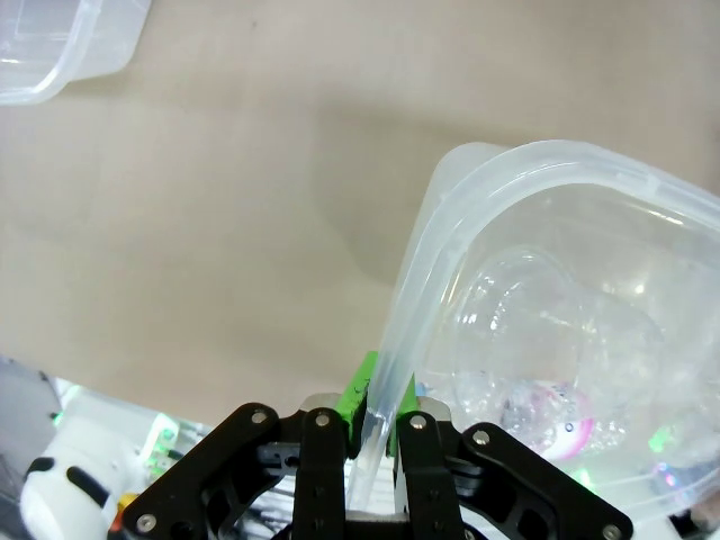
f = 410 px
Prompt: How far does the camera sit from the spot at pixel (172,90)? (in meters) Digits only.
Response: 0.24

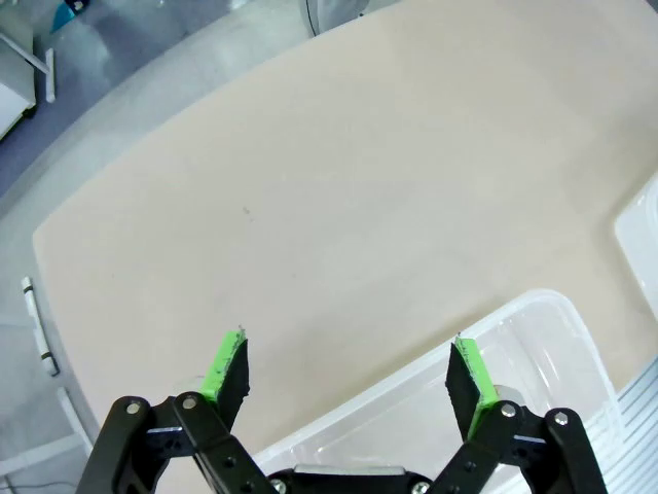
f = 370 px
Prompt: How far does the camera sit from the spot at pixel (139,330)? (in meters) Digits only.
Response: 0.39

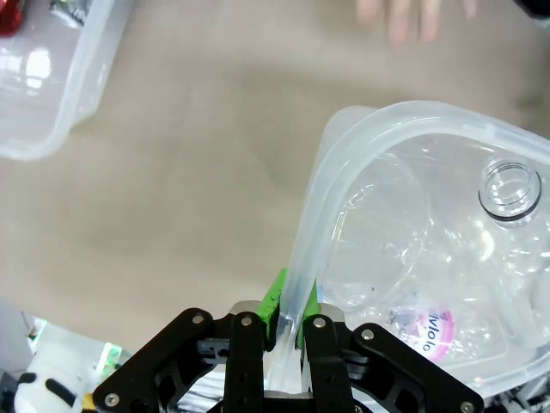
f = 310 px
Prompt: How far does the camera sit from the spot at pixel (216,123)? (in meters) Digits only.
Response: 0.27

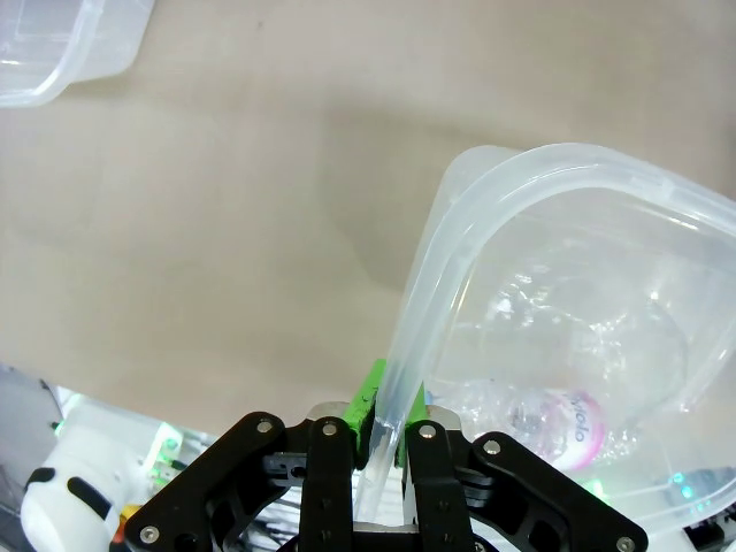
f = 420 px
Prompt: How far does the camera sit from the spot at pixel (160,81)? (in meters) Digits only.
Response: 0.24

